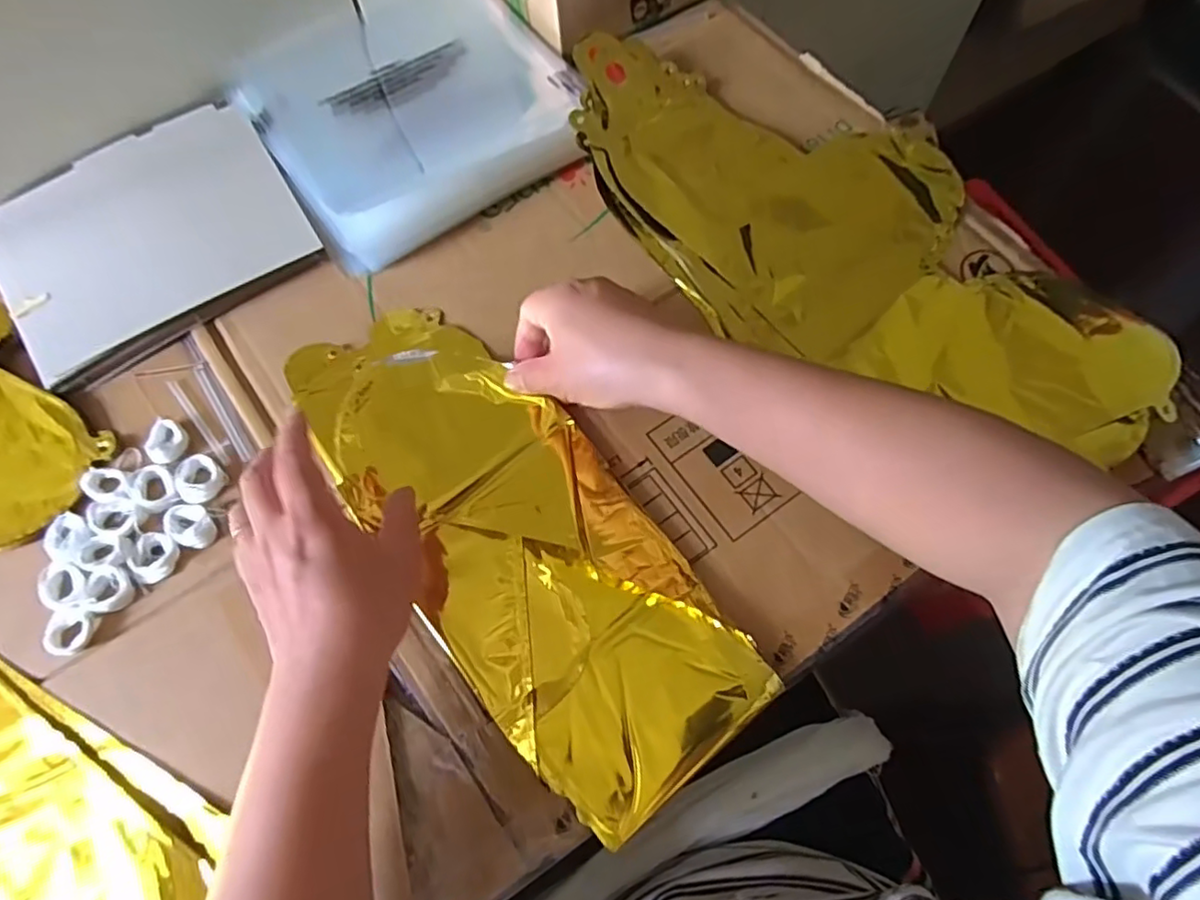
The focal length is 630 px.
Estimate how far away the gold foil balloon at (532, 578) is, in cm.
38.3
